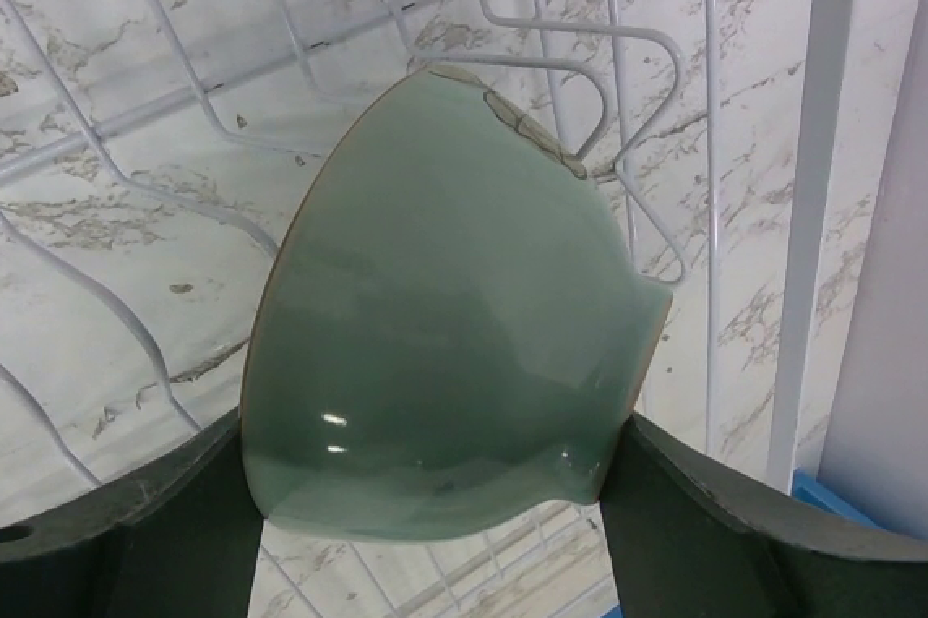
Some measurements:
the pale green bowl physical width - 0.073 m
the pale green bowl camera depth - 0.112 m
